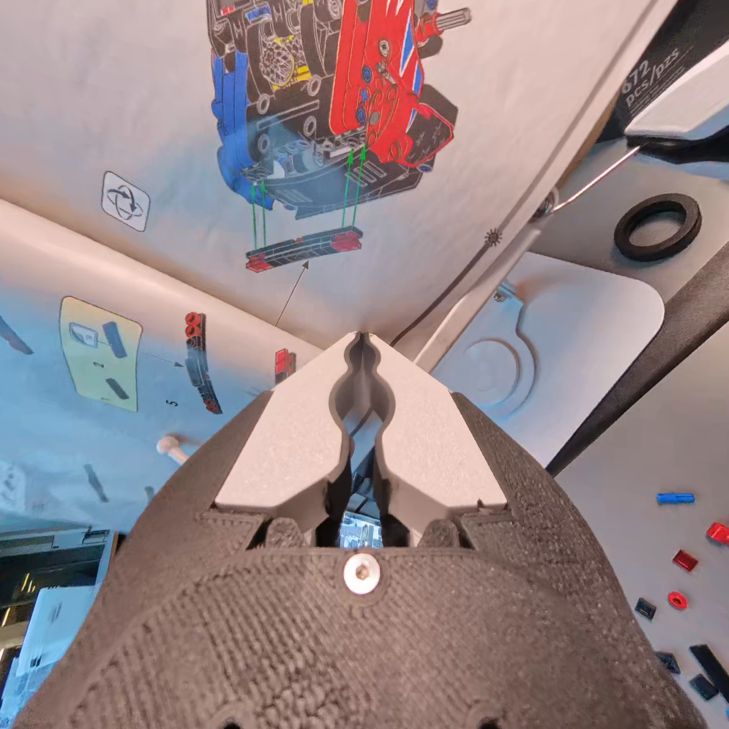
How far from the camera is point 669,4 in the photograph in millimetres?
88

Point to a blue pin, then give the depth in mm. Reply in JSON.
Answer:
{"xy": [675, 498], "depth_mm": 181}

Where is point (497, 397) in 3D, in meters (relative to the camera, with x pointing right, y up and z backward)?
(0.119, -0.030, -0.273)

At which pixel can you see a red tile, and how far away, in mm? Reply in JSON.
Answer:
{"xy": [685, 560], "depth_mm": 177}

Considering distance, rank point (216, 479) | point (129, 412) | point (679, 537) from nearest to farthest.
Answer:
point (216, 479) → point (129, 412) → point (679, 537)

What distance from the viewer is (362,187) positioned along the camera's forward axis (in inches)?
4.37

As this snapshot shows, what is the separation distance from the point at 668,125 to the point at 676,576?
23.4 centimetres

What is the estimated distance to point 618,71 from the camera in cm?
9.4

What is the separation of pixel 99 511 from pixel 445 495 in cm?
20.8

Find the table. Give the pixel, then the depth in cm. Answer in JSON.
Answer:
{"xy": [631, 453], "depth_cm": 20.5}

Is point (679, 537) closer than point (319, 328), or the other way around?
point (319, 328)

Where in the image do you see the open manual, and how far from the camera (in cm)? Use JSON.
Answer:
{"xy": [355, 276], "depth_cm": 12.6}

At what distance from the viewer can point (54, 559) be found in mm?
4363

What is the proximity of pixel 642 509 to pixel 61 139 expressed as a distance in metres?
0.34

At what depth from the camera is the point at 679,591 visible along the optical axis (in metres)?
0.18

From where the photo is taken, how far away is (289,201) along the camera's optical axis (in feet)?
0.37

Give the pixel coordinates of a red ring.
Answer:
[677,600]

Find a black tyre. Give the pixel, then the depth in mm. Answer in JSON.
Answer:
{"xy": [657, 228], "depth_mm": 216}

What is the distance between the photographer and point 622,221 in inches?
8.72

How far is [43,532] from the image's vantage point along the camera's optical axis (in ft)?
14.96

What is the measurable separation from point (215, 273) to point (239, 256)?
1.2cm

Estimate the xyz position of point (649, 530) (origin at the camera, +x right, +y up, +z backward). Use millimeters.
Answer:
(178, -104, -191)

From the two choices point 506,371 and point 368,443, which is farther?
point 506,371
